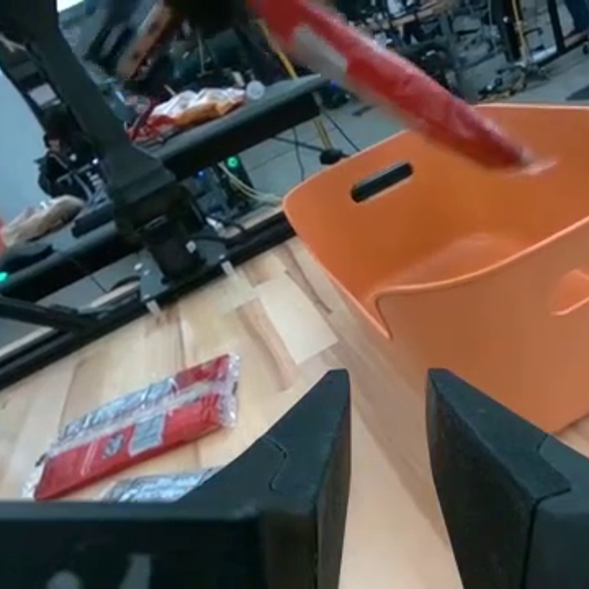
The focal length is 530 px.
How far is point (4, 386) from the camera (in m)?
0.65
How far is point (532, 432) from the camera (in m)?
0.08
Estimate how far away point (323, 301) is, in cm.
51.6
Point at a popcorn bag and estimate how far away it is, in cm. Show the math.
Pixel: (162, 416)
Edge pixels: (36, 470), (236, 385)
Size in pixels = √((236 - 36)² + (470 - 385)²) = 217 px
Real size ≈ 18.2 cm
Depth = focal length × real size / size in pixels = 530 × 18.2 / 217 = 44.5 cm
